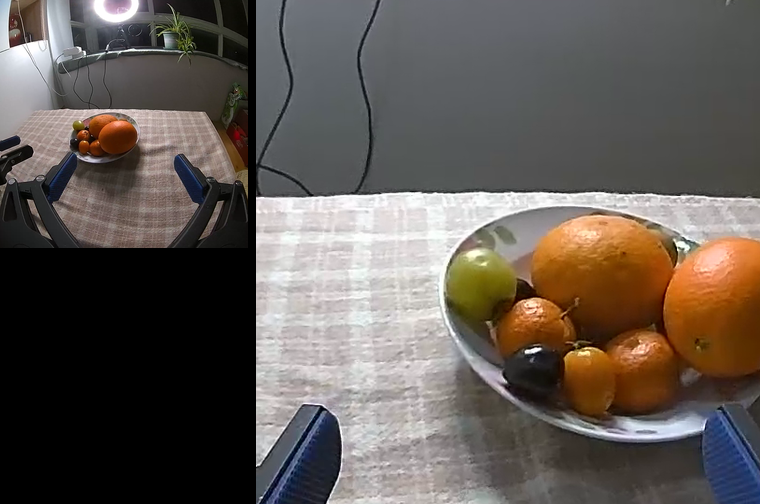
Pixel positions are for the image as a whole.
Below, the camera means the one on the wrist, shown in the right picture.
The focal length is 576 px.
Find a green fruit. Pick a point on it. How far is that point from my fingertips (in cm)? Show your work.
Where the fingertips would meet: pixel (521, 409), depth: about 13.1 cm
Green fruit: pixel (478, 282), depth: about 26.4 cm
Forward = object depth - fingertip depth = 26.4 - 13.1 = 13.3 cm
Right of the fingertips: about -2.0 cm
Down from the fingertips: about -2.4 cm
Straight-line distance = sqrt(forward^2 + right^2 + down^2) = sqrt(13.3^2 + (-2.0)^2 + (-2.4)^2) = 13.7 cm
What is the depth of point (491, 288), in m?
0.265
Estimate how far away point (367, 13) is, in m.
0.571
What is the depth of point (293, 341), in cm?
28.5
